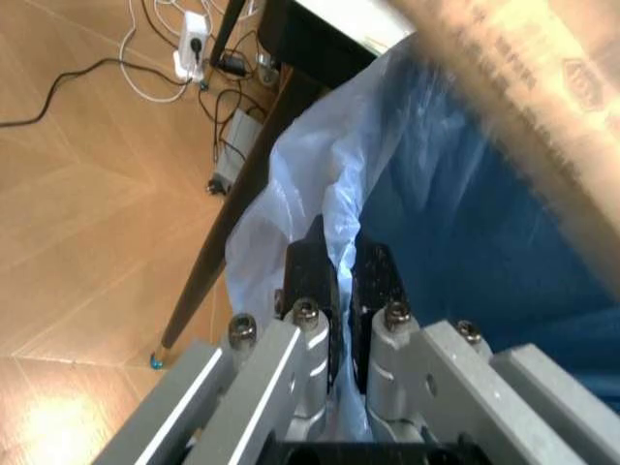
Question: Give the 3D distance separating the spot at (576, 304) and the spot at (100, 178). Tell me briefly.
Answer: About 39.8 in apart.

Question: Give the 3D distance separating the spot at (467, 246) and the spot at (472, 383). Tell me briefly.
Answer: About 6.6 in apart.

Question: Give the 3D distance separating the spot at (233, 90) and the spot at (113, 39). Tell me briefly.
Answer: About 16.4 in apart.

Question: What is the distance between the camera and the spot at (467, 246)? Tell me briefly.
Answer: Maybe 8.4 in.

Question: So how far away from us is the spot at (472, 383) in this picture? Tell me briefly.
Answer: 2.6 in from the camera.

Question: Say the depth of the spot at (130, 73). Tell me briefly.
Answer: 40.6 in or so.

Question: How far off is the spot at (113, 39) from whoever took this picture? Tell me briefly.
Answer: That's 41.3 in.

Question: Compute the depth of the spot at (233, 90) in camera coordinates. Tell me briefly.
Answer: Somewhere near 49.0 in.

